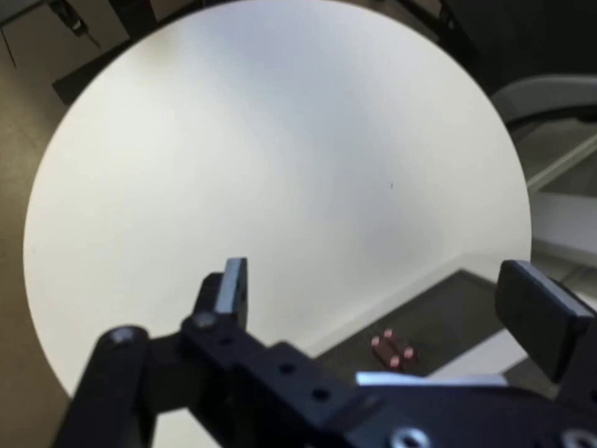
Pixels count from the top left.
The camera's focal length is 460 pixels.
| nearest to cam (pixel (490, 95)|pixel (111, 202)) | Pixel (111, 202). |
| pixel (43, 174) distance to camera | 72.8 centimetres. |
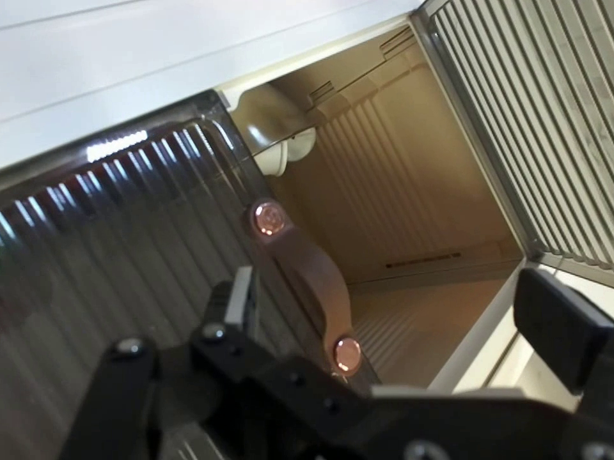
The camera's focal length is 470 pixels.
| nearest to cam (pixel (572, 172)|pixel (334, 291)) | Pixel (334, 291). |
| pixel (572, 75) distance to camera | 29.8 centimetres. |
